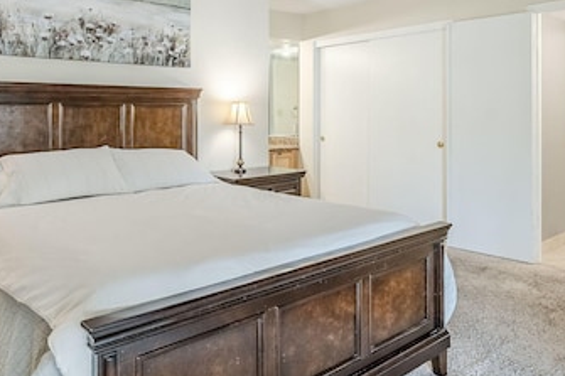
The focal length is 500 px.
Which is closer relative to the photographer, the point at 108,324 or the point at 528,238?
the point at 108,324

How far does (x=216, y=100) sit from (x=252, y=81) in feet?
1.39

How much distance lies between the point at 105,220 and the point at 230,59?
244 cm

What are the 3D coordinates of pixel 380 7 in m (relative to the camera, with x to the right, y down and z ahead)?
(1.05, -1.94, 5.15)

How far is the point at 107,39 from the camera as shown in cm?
368

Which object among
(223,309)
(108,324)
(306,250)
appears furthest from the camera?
(306,250)

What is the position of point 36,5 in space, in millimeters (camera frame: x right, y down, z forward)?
(-1713, -1273, 3357)

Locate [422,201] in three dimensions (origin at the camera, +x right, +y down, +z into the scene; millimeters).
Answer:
(1411, 115, 5069)

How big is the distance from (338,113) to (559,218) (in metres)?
2.51

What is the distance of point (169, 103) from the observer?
3971 mm

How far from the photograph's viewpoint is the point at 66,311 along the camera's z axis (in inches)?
61.6

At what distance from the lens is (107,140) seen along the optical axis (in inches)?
143

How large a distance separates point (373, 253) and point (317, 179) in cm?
397

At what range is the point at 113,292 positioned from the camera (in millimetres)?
1564

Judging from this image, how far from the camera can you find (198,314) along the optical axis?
5.25 feet

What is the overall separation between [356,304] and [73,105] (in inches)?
96.9

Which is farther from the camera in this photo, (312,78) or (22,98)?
(312,78)

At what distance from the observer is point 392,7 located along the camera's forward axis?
5.05 meters

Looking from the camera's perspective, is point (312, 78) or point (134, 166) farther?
point (312, 78)

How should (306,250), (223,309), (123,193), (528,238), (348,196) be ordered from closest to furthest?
1. (223,309)
2. (306,250)
3. (123,193)
4. (528,238)
5. (348,196)

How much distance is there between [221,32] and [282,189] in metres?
1.50

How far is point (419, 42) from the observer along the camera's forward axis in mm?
4854

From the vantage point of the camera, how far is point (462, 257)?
4.51m
